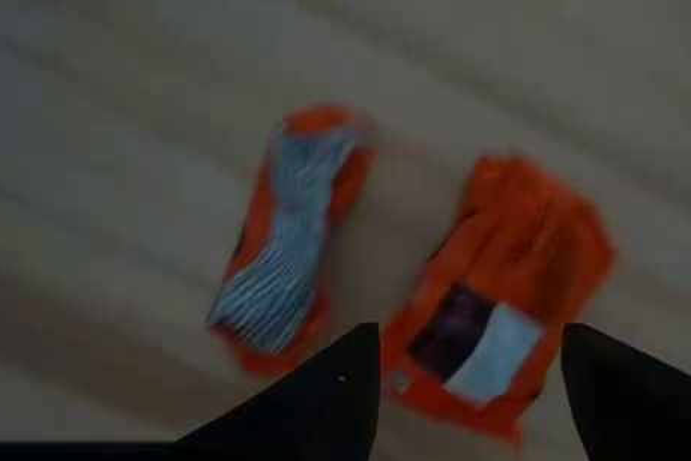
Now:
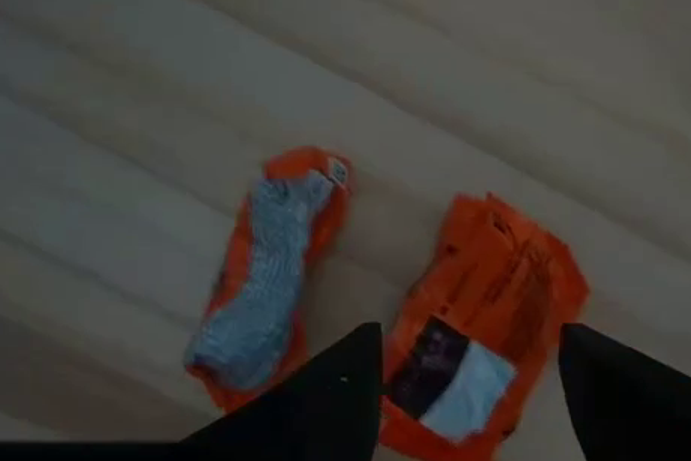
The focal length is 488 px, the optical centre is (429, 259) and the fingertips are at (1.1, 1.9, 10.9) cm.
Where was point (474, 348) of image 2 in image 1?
[499, 312]
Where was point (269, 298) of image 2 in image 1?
[291, 259]
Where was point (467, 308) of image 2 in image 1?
[491, 271]
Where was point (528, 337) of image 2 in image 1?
[554, 299]
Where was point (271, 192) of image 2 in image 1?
[290, 152]
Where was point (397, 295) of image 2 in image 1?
[419, 256]
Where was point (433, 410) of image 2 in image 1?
[458, 374]
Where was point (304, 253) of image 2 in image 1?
[325, 212]
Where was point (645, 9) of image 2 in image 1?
out of view
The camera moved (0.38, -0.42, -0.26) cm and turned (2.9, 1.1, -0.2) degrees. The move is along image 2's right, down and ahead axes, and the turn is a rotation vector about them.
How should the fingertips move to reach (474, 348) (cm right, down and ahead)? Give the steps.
Match in image 1: (499, 312)
Lens distortion: small
Corrected for the turn = (499, 312) rotated by (-2.9, -1.1, 0.2) degrees = (490, 337)
Shift in x = 490 - 474 = 16 px
Pixels from centre = 490 - 429 = 61 px
Depth = (focal length · move right - pixels from centre · move ahead) / shift = (488 · 0.38 - 61 · (-0.26)) / 16 = (185.44 - (-15.86)) / 16 = 201.3 / 16 = 12.6 cm
Right of the camera = (x - centre x) · depth / focal length = (474 - 429) · 12.6 / 488 = 1.2 cm
Down from the camera = (y - centre y) · depth / focal length = (348 - 259) · 12.6 / 488 = 2.3 cm
From the fingertips = (right, down, depth) - fingertips = (1.2, 2.3, 12.6) - (1.1, 1.9, 10.9) = (0.1, 0.4, 1.7) cm
Between the fingers? maybe
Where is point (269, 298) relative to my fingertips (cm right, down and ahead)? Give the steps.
Match in image 1: (291, 259)
Lens distortion: small
Corrected for the turn = (291, 259) rotated by (-2.9, -1.1, 0.2) degrees = (281, 283)
Shift in y = 283 - 298 = -15 px
Pixels from centre = 283 - 259 = 24 px
Depth = (focal length · move down - pixels from centre · move ahead) / shift = (488 · (-0.42) - 24 · (-0.26)) / (-15) = (-204.96 - (-6.24)) / (-15) = -198.72 / (-15) = 13.2 cm
Right of the camera = (x - centre x) · depth / focal length = (269 - 429) · 13.2 / 488 = -4.3 cm
Down from the camera = (y - centre y) · depth / focal length = (298 - 259) · 13.2 / 488 = 1.1 cm
From the fingertips = (right, down, depth) - fingertips = (-4.3, 1.1, 13.2) - (1.1, 1.9, 10.9) = (-5.4, -0.8, 2.3) cm
Between the fingers? no
